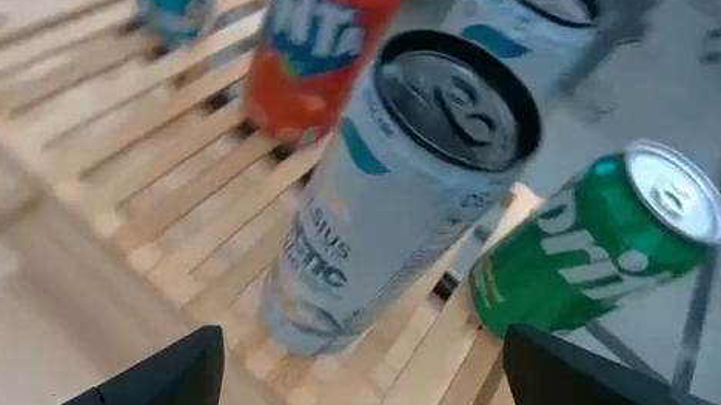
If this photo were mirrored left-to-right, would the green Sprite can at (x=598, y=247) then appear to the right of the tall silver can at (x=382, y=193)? no
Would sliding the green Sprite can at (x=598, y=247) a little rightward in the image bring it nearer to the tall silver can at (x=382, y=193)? no
